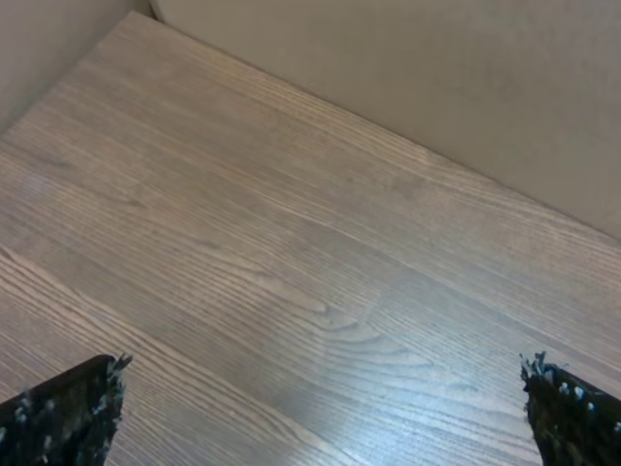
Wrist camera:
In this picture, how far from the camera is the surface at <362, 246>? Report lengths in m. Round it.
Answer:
Roughly 0.51 meters.
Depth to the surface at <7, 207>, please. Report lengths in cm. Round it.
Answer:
Roughly 52 centimeters.
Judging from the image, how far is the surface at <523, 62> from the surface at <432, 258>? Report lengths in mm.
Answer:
Roughly 232 millimeters.
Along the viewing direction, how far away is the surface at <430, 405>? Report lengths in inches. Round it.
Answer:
Roughly 17 inches.
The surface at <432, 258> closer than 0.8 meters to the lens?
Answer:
Yes.
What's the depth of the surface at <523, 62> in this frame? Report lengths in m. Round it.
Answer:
Roughly 0.40 meters.
